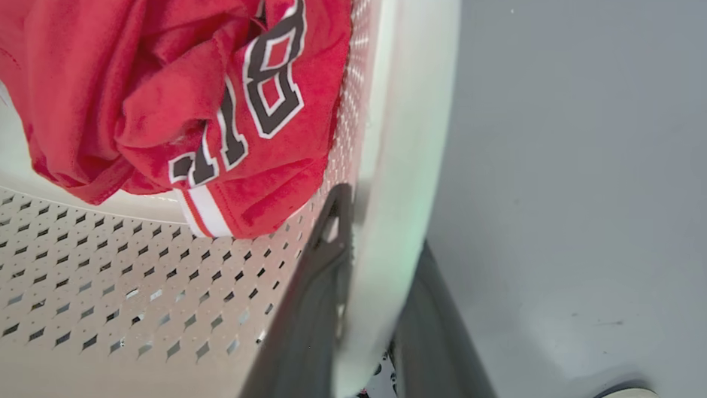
(1) How far is pixel (43, 43) from me, looking through this camera in inches? Format: JSON
Solution: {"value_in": 5.8}
(2) Report the depth value at pixel (242, 22). I need it in inches. Format: JSON
Solution: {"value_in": 6.4}
(3) Work out how far pixel (138, 144) is from the camera's viewpoint. I need it in inches. Format: JSON
Solution: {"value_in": 6.4}
(4) Estimate how far from the lens pixel (47, 119) is. I need it in inches. Format: JSON
Solution: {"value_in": 6.3}
(5) camera to pixel (129, 100) distance pls
I need it in inches. Format: JSON
Solution: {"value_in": 6.2}
(6) Let me know the depth of pixel (195, 111). I need it in inches. Format: JSON
Solution: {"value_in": 6.1}
